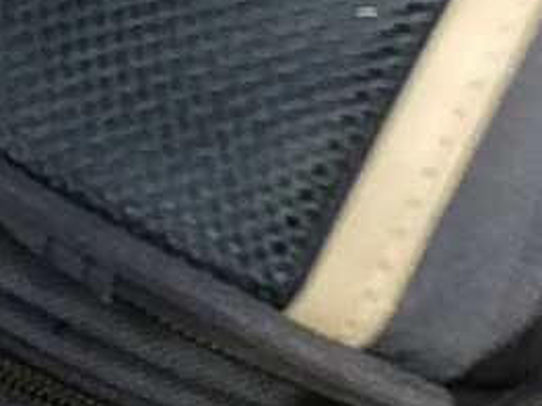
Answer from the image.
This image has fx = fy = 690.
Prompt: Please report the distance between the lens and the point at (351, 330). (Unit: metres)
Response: 0.075

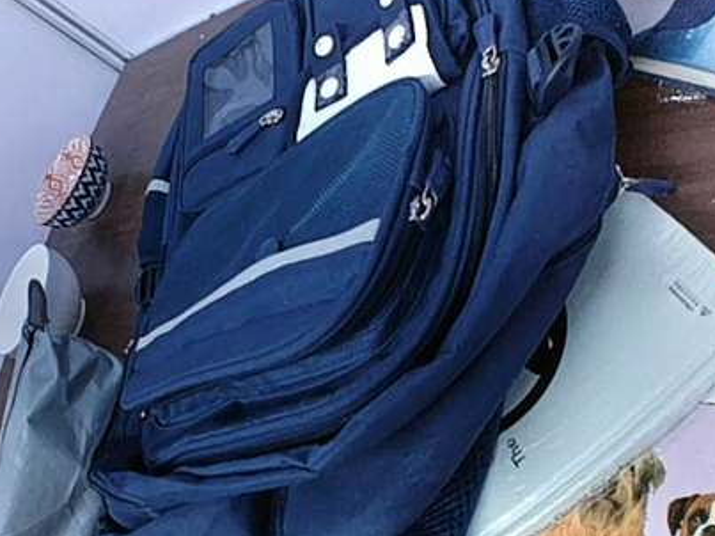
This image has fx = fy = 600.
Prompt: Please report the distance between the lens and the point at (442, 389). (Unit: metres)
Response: 0.199

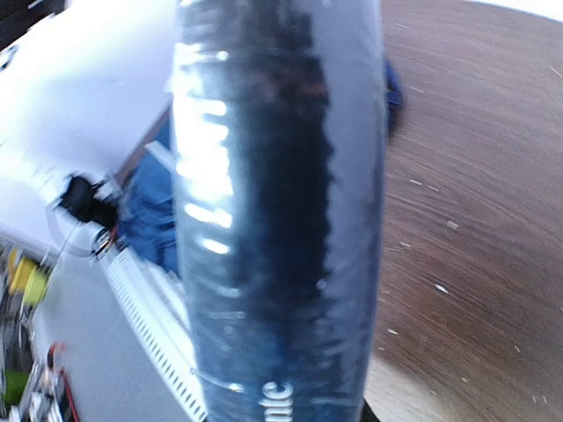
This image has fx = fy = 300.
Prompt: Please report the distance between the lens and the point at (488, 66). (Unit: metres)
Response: 0.328

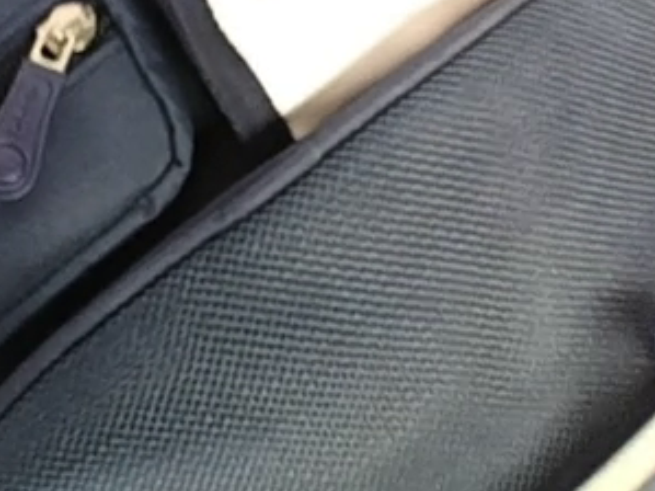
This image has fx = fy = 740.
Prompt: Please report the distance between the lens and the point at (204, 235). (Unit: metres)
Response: 0.153

